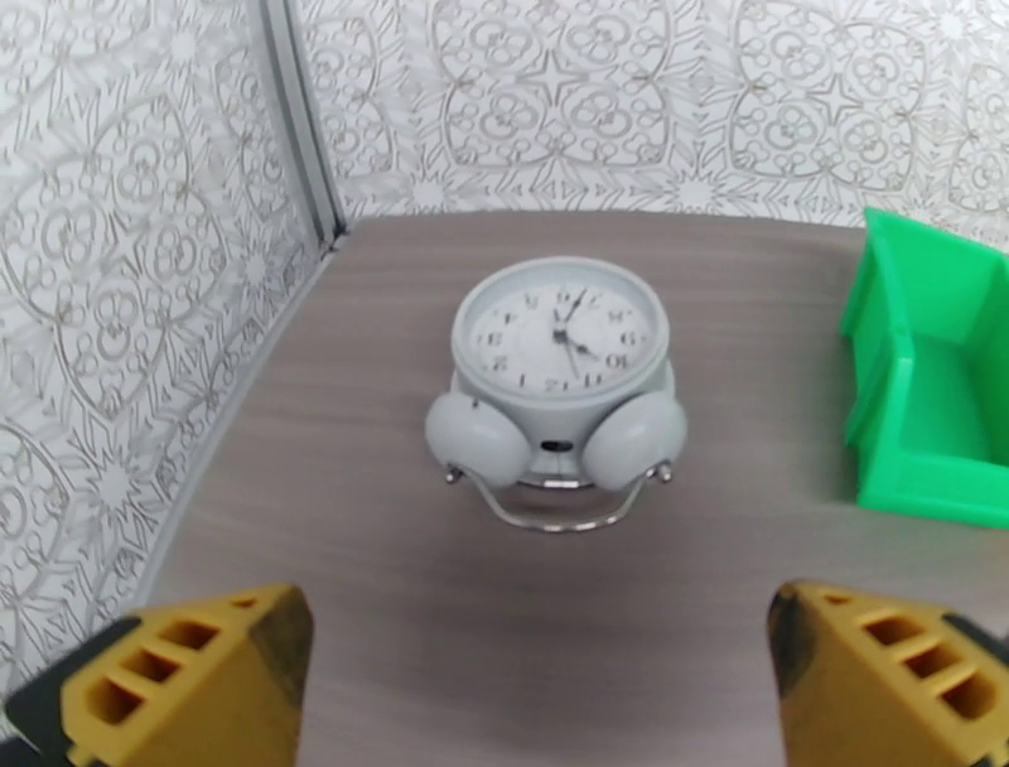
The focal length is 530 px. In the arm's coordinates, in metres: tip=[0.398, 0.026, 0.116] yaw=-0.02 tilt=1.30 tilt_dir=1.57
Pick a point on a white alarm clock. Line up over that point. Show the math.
White alarm clock: at (556, 366)
Going straight down, the gripper lands at: (551, 712)
Error right in the image ≈ 0.007 m
Error up in the image ≈ 0.140 m
Image right, in the arm's axes = (cos(yaw), sin(yaw)) = (cos(-0.02), sin(-0.02)) = (1.000, -0.020)
Image up, in the arm's axes = (-sin(yaw), cos(yaw)) = (0.020, 1.000)
Move = error right × image right + error up × image up = 0.007 × (1.000, -0.020) + 0.140 × (0.020, 1.000) = (0.010, 0.140) m
Target = tip + move = (0.398, 0.026) + (0.010, 0.140) = (0.408, 0.166) m
Distance to move = √(0.010² + 0.140²) = 0.140 m
Lined up before the move (within 0.02 m)? 0.140 ≥ 0.02, so no
